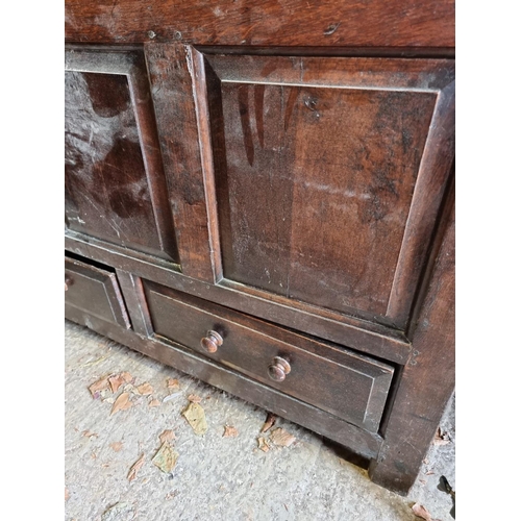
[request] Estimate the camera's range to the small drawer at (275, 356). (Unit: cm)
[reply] 87.6
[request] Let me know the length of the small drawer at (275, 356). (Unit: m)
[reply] 0.448
